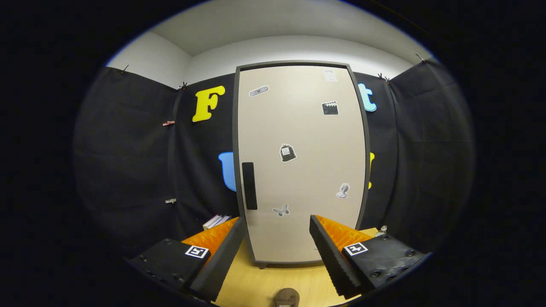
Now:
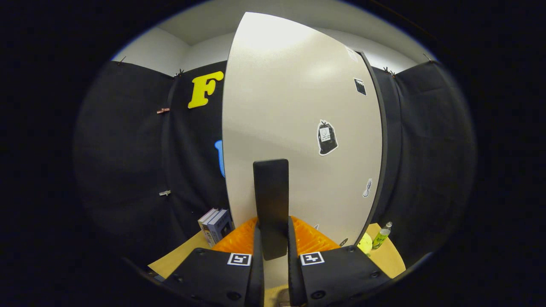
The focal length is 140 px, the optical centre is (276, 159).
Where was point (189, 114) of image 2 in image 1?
[193, 127]
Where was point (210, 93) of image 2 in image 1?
[212, 107]
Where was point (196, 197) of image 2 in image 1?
[200, 205]
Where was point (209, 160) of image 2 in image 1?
[212, 171]
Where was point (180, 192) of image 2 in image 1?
[185, 200]
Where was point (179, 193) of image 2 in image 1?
[185, 202]
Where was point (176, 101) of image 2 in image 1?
[181, 114]
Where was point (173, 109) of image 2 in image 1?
[178, 122]
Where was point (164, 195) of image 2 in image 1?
[169, 203]
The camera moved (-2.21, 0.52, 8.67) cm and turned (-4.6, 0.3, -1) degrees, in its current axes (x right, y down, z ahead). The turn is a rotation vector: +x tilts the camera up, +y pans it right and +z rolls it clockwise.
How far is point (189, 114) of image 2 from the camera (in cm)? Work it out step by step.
In image 1: (193, 127)
Lens distortion: too large to triangulate
Depth ≈ 74.3 cm
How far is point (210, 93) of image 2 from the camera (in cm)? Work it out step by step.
In image 1: (212, 107)
Lens distortion: too large to triangulate
Depth ≈ 72.7 cm
